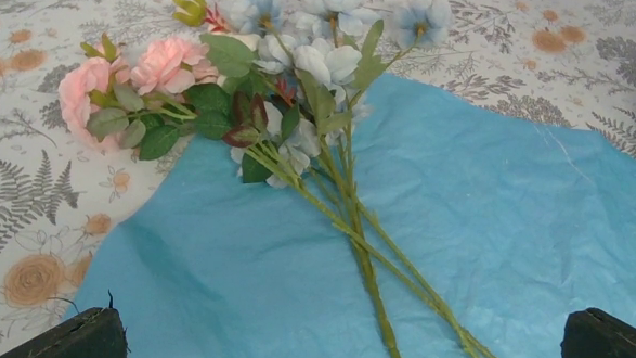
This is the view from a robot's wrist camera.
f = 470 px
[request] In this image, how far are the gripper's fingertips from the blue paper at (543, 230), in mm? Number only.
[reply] 354
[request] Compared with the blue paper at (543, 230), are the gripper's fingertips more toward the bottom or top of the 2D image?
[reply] bottom
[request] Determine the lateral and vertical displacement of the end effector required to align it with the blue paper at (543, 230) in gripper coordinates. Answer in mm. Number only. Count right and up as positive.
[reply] (172, -149)
